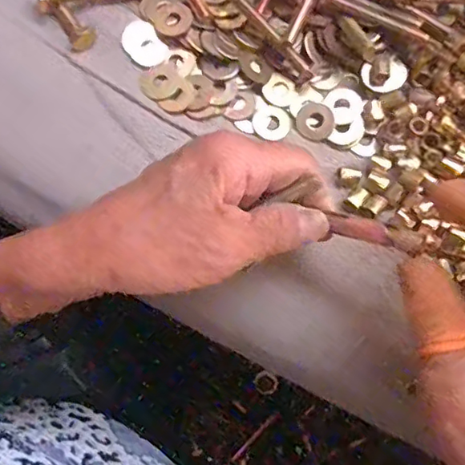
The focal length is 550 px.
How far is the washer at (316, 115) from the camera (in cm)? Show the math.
Edges: (315, 102), (315, 141)
Physical size ~ 2.2 cm
Apparent size = 141 - 102 = 39 px
Distance = focal length * physical size / apparent size = 550 * 2.2 / 39 = 31.0 cm
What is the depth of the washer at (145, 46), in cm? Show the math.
Edges: (128, 23), (158, 64)
Physical size ~ 2.9 cm
Apparent size = sqrt((158 - 128)**2 + (64 - 23)**2) = 51 px
Distance = focal length * physical size / apparent size = 550 * 2.9 / 51 = 31.3 cm
